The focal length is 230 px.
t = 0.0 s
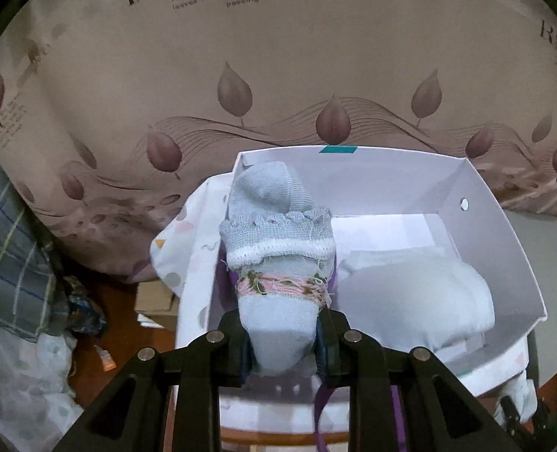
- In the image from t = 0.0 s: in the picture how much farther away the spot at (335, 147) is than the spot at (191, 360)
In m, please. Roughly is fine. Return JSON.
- {"answer_m": 0.17}
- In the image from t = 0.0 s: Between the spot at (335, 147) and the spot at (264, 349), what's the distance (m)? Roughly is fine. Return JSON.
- {"answer_m": 0.22}
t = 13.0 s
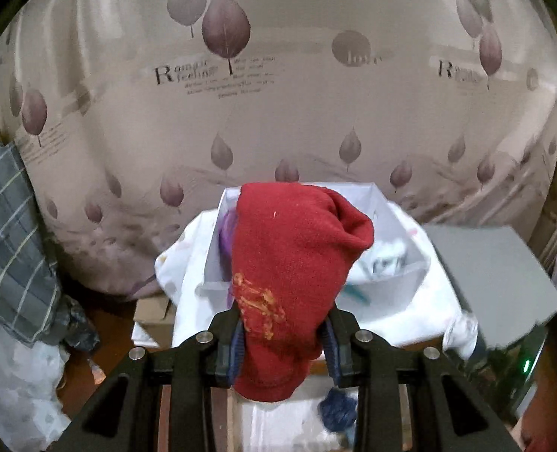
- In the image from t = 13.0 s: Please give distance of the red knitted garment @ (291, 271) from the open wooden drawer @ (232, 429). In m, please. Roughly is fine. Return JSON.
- {"answer_m": 0.41}
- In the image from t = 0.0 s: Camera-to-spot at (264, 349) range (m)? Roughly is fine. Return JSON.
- {"answer_m": 0.08}
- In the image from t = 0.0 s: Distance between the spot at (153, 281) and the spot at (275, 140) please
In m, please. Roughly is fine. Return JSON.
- {"answer_m": 0.46}
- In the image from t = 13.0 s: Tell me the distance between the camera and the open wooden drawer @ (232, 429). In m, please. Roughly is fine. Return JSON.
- {"answer_m": 0.29}
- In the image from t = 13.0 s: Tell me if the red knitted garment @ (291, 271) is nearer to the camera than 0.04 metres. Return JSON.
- {"answer": false}
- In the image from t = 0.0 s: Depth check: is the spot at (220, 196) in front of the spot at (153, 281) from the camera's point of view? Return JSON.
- {"answer": true}
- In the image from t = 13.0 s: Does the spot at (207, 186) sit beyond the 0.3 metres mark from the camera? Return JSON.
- {"answer": true}
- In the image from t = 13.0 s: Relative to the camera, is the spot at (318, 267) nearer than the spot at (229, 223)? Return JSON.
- {"answer": true}
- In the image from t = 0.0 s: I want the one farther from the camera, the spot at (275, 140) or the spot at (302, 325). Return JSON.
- {"answer": "spot at (275, 140)"}
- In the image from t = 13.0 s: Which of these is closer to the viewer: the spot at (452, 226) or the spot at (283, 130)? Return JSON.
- {"answer": "spot at (283, 130)"}
